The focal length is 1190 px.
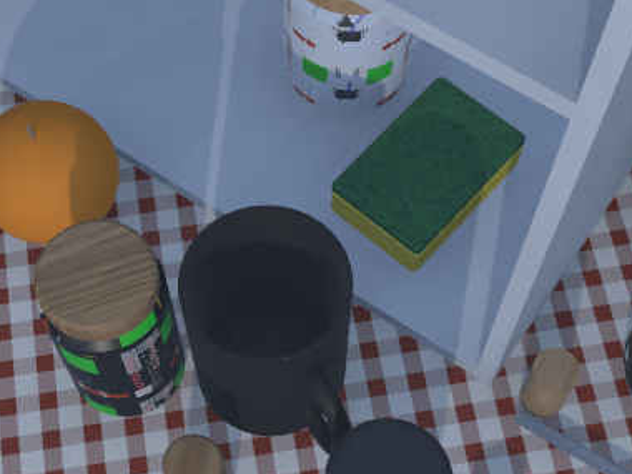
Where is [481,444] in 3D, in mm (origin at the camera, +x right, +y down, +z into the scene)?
(87, 110, 627)

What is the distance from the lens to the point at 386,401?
63.8cm

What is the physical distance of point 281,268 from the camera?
0.625 metres

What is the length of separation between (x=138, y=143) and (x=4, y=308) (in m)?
0.123

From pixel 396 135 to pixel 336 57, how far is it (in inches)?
2.17

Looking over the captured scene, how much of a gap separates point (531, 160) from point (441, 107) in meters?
0.064

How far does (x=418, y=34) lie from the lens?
1.414 ft

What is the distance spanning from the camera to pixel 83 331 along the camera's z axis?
527mm

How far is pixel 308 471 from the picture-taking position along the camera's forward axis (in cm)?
62.0

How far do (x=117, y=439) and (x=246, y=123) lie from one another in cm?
20.1

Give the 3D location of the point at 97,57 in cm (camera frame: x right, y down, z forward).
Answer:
(-13.2, -10.9, 72.4)

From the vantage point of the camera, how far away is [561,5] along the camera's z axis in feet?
1.399

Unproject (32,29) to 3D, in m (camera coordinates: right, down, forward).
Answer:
(-0.174, -0.127, 0.734)

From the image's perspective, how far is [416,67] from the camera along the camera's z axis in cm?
72.3

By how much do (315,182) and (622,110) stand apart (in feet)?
0.856

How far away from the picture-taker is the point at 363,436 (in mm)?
490

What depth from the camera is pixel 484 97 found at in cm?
71.4
